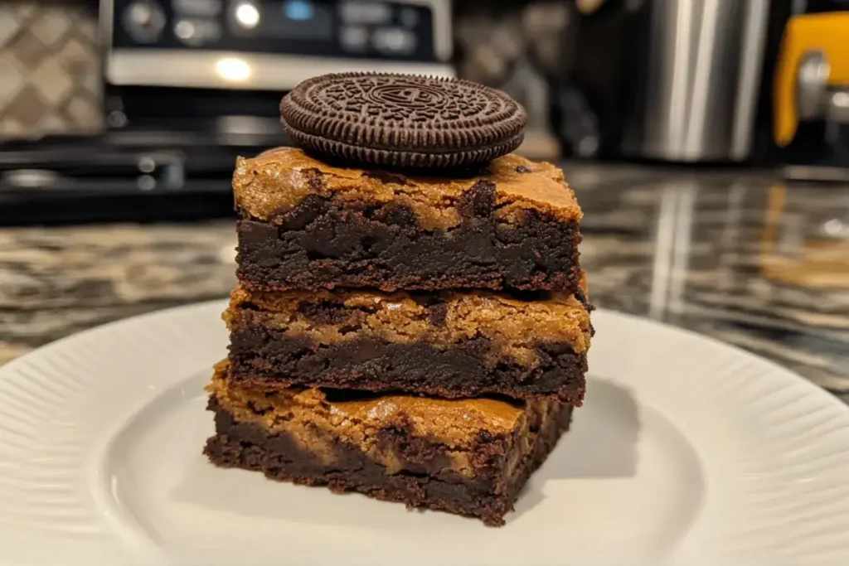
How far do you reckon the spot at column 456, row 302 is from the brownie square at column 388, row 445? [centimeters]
~3.0 cm
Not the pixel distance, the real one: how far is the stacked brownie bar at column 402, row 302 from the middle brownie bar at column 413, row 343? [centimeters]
~0.8 cm
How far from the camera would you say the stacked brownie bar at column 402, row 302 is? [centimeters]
~20.7 cm
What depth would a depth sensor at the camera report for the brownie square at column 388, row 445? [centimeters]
~21.0 cm
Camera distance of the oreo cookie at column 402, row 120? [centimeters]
~19.7 cm
